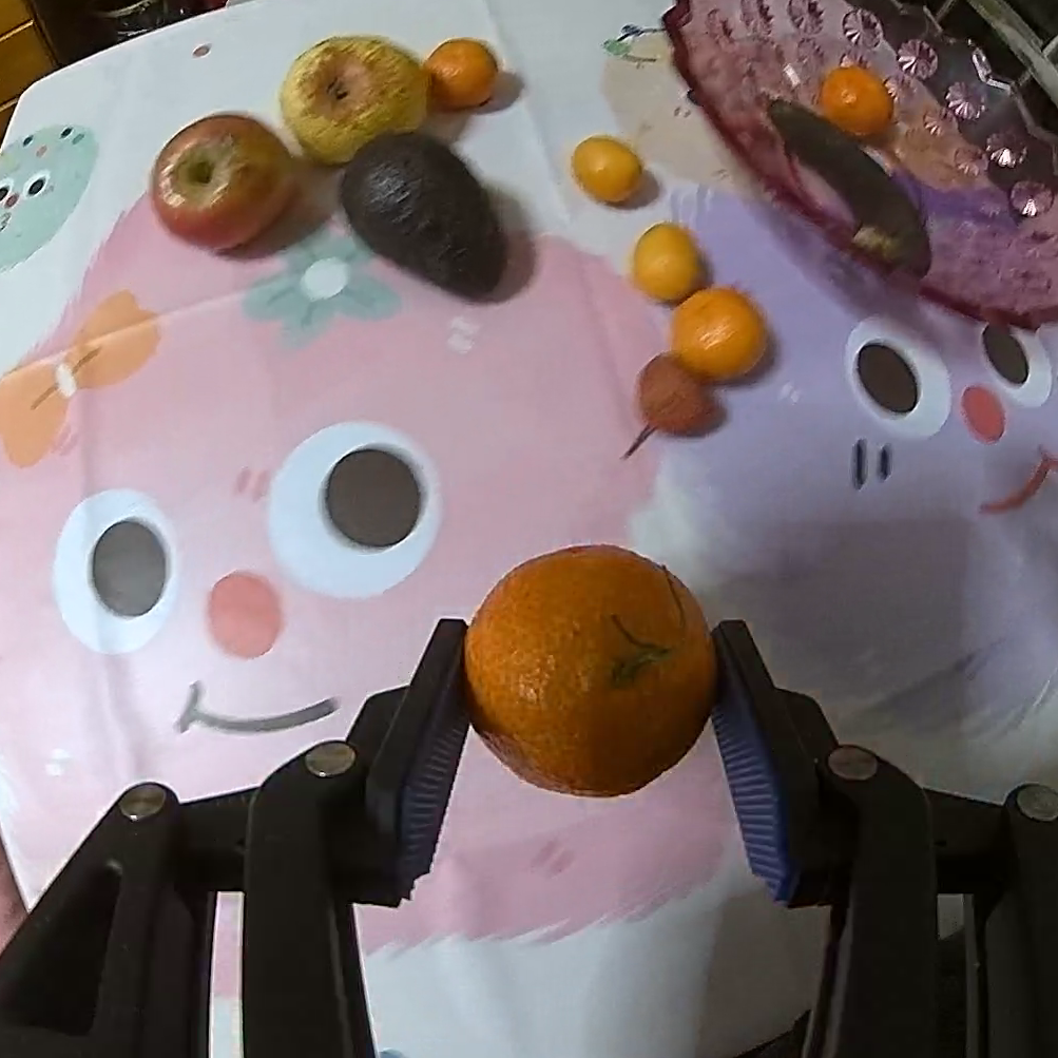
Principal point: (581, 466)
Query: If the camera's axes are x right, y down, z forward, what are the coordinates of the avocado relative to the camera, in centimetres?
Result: (-6.0, -10.0, 23.0)
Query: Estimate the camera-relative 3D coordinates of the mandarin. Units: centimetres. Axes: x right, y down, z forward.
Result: (0.1, 2.9, 9.3)
